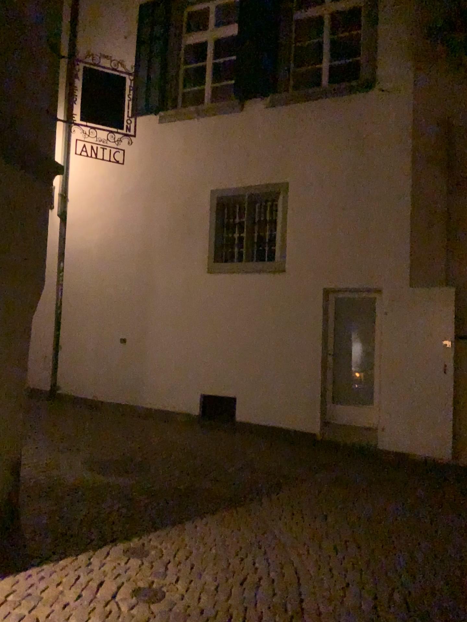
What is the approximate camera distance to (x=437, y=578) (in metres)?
3.58

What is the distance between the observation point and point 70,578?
330cm

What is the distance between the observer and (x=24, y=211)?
406 cm

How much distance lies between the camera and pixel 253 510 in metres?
4.72

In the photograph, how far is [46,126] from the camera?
4348 millimetres

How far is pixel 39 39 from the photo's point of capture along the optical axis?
167 inches

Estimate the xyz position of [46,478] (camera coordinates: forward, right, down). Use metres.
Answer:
(4.78, -1.72, 1.61)

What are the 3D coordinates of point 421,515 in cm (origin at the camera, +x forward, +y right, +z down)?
(477, 173, 194)

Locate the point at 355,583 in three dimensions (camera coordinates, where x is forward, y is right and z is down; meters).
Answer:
(3.48, 0.82, 1.87)

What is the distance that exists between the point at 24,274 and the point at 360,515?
11.8ft

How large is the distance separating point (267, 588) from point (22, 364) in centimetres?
248

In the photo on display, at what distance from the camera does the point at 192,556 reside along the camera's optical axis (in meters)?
3.74

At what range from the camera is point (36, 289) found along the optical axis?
4.26m

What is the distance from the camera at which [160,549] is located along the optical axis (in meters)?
3.82
